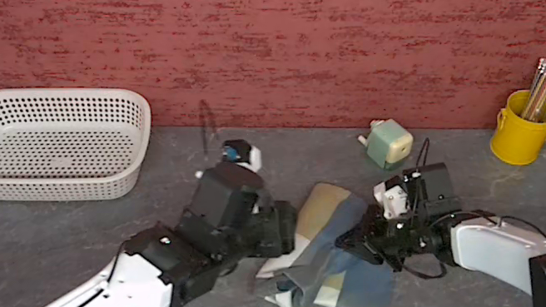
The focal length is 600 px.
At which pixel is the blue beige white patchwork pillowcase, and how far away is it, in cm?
(315, 271), 93.5 cm
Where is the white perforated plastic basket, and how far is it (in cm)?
(80, 141), 121.1 cm
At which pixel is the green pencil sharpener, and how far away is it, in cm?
(387, 144), 112.3 cm
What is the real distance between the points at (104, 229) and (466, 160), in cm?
71.4
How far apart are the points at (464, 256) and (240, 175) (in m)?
0.305
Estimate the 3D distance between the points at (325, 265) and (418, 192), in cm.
19.3
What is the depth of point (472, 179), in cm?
117.2
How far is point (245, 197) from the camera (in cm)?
63.3
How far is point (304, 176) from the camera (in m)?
1.164
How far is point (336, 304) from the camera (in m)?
0.973
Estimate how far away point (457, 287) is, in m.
1.016
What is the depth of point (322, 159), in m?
1.195
